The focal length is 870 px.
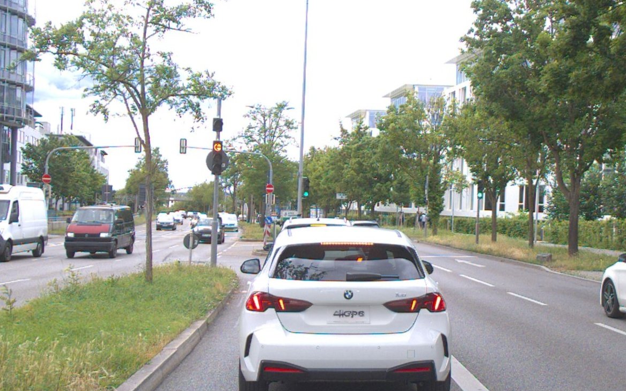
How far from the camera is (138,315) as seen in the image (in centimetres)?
1141

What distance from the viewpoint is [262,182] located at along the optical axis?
65076 millimetres

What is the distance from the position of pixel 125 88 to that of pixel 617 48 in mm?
12043

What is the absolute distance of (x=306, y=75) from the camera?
3941cm

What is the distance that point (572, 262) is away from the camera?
29.2m

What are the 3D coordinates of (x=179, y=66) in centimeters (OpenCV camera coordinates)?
(-248, -227, 1627)

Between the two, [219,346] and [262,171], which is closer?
[219,346]

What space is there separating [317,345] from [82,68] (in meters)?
9.48

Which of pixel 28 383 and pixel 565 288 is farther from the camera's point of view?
pixel 565 288

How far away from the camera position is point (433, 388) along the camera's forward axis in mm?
7092

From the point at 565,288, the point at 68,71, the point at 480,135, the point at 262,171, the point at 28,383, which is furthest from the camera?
the point at 262,171

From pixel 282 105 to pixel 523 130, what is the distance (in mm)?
48970

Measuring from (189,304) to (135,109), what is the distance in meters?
4.98

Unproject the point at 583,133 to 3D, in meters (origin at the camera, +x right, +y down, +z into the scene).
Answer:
(11.75, -2.56, 37.38)

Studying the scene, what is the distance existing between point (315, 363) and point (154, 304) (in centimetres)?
683

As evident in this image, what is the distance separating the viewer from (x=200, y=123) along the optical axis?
15.5 meters

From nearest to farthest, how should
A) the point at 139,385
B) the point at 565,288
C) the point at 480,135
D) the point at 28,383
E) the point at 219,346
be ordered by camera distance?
the point at 28,383
the point at 139,385
the point at 219,346
the point at 565,288
the point at 480,135

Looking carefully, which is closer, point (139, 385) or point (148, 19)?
point (139, 385)

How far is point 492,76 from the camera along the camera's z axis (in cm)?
3370

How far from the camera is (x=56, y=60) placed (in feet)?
55.1

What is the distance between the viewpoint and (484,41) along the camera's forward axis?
32225 mm

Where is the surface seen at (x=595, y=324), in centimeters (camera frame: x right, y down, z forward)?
(437, 190, 1324)

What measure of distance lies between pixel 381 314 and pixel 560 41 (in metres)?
14.9
